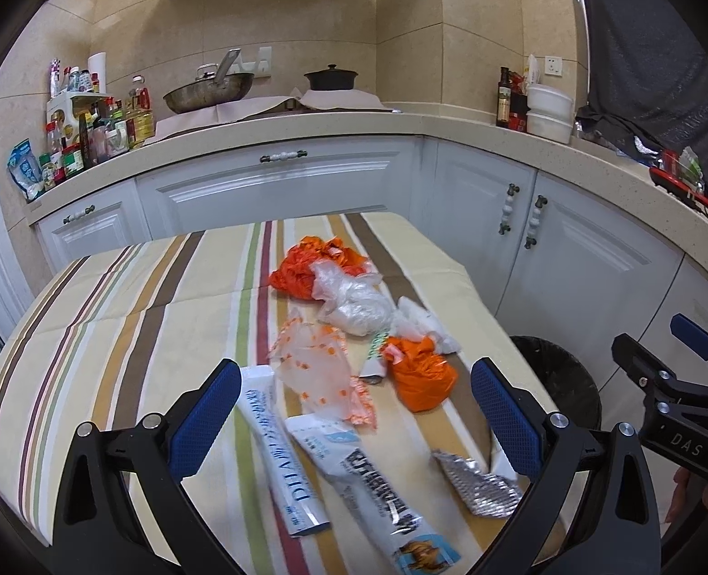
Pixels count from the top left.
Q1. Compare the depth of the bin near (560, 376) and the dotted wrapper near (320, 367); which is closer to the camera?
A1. The dotted wrapper.

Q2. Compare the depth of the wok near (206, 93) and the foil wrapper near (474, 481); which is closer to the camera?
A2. The foil wrapper.

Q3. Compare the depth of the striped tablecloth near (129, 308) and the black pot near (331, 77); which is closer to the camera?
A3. The striped tablecloth.

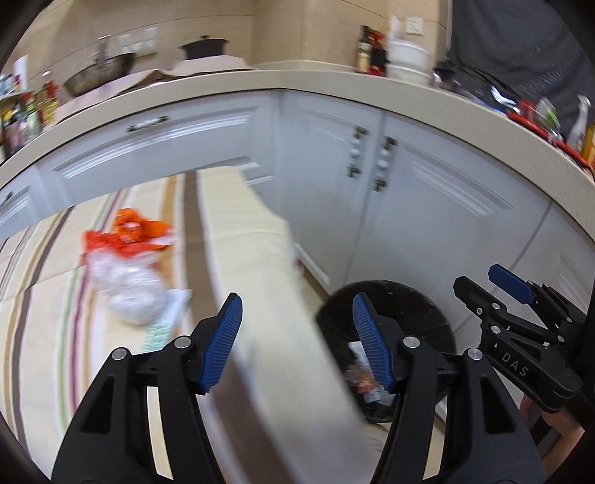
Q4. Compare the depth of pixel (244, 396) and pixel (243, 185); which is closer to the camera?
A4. Pixel (244, 396).

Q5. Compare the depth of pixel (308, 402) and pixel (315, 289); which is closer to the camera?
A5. Pixel (308, 402).

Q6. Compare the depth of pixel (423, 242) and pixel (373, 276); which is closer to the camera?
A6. Pixel (423, 242).

